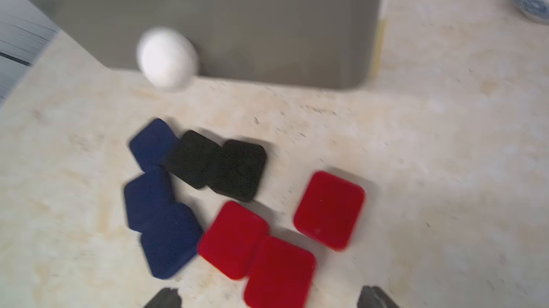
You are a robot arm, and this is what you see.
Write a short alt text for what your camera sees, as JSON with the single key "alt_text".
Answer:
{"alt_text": "Small rounded square pieces in red, black and dark blue on a pale mottled surface, near a grey object with a white knob."}
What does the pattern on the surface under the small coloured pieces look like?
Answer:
It is a pale cream surface with faint, mottled tan patches, a bit like stone.
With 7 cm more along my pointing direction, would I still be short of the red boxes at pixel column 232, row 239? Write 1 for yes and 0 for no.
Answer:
1
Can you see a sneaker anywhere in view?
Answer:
No, there's no sneaker in view.
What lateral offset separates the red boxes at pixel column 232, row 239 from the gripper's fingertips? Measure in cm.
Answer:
3.7 cm left.
